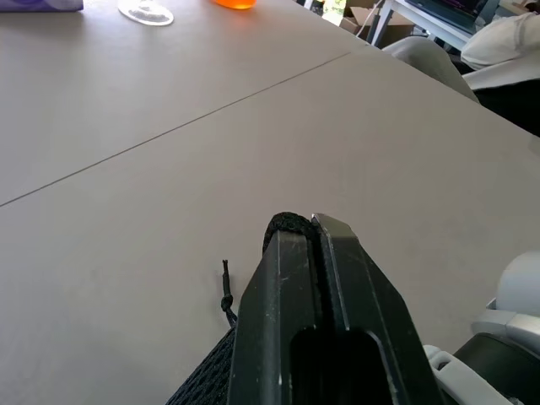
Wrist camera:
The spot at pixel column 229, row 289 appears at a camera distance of 0.206 m.
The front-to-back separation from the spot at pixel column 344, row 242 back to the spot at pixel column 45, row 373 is 0.076 m.
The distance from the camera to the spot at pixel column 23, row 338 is 0.158 m.
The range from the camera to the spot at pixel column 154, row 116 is 0.300 m.
